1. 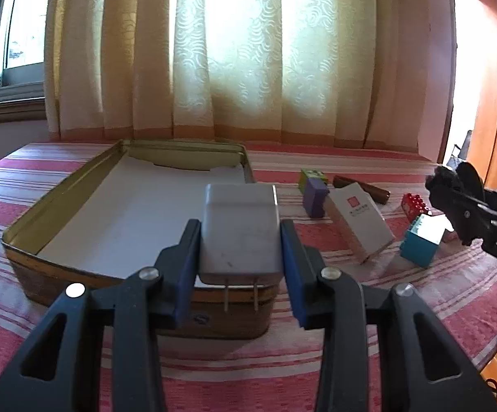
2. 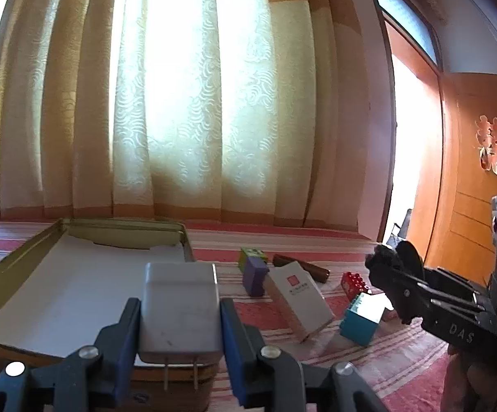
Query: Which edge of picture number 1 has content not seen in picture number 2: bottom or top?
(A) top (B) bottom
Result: (B) bottom
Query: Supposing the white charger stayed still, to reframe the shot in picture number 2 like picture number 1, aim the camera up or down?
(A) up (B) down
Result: (B) down
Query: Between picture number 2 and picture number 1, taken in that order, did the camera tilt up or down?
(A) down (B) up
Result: (A) down
